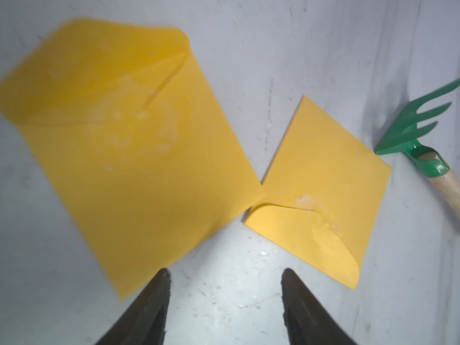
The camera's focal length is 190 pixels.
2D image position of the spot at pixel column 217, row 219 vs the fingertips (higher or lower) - Higher.
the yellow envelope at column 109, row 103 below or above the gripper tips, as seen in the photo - Above.
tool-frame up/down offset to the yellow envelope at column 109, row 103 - 68 mm up.
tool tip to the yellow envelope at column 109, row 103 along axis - 61 mm.
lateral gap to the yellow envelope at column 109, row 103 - 73 mm left.
